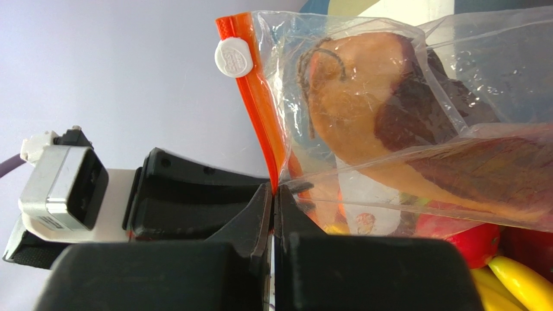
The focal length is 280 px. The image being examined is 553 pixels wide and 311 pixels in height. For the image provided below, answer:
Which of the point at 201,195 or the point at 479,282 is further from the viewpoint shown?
the point at 479,282

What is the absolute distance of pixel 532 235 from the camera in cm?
30.7

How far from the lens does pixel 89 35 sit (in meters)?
0.669

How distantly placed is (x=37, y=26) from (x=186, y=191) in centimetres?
71.2

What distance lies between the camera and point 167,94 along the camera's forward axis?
2.493ft

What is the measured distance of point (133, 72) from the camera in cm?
71.9

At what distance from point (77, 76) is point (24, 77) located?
10.8cm

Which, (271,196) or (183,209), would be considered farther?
(183,209)

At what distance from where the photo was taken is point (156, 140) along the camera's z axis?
0.779 meters

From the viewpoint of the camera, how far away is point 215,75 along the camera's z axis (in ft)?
2.597

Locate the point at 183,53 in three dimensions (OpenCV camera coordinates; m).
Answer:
(-0.242, -0.273, 0.748)

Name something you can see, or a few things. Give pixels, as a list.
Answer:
- orange zipper (256, 110)

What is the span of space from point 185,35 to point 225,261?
0.811m

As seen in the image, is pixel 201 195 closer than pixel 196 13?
Yes

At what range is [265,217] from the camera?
9.5cm

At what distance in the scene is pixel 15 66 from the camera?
0.642m

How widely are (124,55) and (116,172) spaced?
0.623 metres

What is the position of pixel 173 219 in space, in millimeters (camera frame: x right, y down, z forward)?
(-67, 44, 187)
